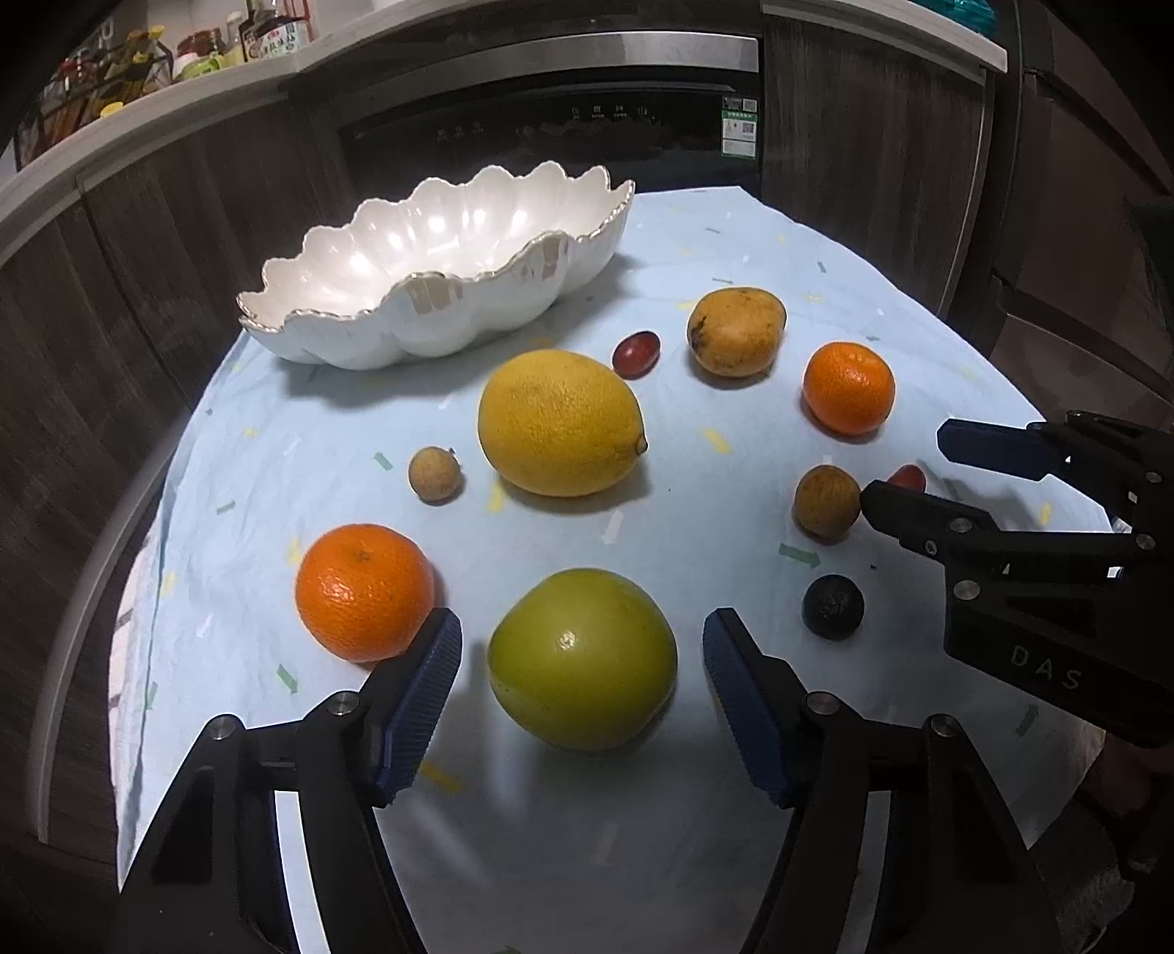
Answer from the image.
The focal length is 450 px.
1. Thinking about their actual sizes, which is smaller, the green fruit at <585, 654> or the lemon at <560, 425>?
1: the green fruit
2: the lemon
1
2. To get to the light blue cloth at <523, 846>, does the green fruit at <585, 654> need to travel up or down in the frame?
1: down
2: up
1
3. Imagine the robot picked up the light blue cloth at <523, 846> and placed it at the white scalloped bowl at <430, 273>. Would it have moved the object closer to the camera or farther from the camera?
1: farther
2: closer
1
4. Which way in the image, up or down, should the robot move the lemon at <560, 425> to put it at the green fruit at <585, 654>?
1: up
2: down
2
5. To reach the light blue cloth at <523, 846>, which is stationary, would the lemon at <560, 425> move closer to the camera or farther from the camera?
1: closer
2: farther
1
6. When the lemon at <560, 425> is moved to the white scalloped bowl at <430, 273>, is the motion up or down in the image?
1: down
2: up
2
